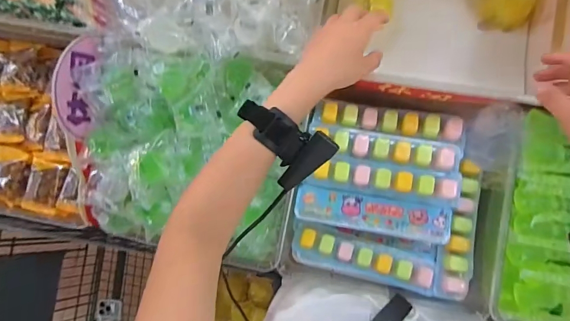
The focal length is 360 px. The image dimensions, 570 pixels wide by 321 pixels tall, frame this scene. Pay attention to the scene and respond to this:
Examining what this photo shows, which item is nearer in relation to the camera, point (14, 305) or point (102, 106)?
point (102, 106)

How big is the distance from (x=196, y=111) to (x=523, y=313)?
50.3 centimetres

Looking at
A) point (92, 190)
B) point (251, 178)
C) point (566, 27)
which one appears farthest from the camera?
point (92, 190)

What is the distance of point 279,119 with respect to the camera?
1.128 feet

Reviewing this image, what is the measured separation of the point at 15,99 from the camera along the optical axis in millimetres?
635

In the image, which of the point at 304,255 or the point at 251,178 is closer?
the point at 251,178

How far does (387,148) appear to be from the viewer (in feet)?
1.73

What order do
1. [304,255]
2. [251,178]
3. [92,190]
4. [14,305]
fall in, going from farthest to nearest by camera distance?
[14,305] > [304,255] > [92,190] > [251,178]

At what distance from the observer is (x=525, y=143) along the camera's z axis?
498 millimetres

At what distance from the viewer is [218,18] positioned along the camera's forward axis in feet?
1.52

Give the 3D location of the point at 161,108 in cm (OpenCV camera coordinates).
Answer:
(-17.4, -7.3, 51.1)

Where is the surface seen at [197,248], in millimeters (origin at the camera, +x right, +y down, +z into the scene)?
(-77, 78, 320)

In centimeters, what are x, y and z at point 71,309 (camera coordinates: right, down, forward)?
(-52.6, 36.8, 89.5)

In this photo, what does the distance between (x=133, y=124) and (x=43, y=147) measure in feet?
0.73

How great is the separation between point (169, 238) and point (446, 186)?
0.38 metres

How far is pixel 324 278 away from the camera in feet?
1.89

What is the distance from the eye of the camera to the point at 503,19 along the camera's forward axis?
508 mm

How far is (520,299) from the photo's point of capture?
0.48 m

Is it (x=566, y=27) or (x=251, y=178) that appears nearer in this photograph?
(x=251, y=178)

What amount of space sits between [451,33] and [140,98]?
0.46 m

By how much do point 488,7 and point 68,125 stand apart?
0.61 metres

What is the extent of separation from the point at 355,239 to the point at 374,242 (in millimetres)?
33

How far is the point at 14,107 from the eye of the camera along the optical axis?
0.62m
